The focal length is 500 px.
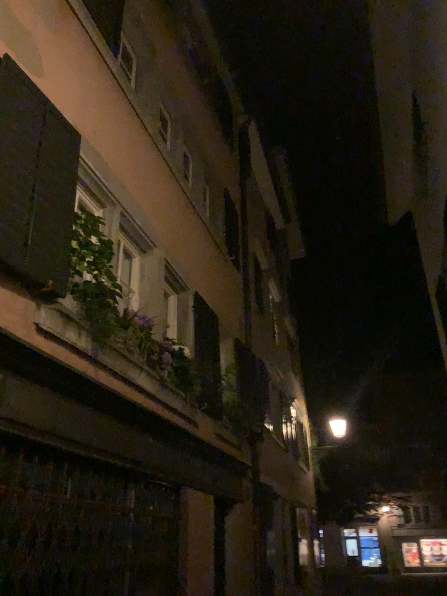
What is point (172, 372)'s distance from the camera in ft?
15.0

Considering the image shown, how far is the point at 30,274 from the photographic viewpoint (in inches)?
112

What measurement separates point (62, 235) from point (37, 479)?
1501 millimetres

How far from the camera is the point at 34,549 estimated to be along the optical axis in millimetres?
2729

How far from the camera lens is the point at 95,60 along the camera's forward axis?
15.1ft

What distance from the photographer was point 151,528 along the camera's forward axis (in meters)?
4.07

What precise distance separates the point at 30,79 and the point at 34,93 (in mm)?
97

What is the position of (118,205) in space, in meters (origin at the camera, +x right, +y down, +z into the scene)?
(-0.95, -0.79, 4.54)

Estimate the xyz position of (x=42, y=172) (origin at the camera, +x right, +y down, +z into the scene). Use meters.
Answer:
(-1.13, -0.75, 3.13)

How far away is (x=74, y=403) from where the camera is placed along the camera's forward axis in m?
3.13

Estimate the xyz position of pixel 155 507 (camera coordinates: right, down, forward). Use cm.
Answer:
(-56, 182, 421)

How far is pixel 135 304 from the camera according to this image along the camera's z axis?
5.00 metres

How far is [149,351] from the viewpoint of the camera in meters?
4.22

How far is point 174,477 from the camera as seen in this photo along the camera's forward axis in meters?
4.55

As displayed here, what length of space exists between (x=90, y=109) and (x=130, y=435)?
2.66 meters
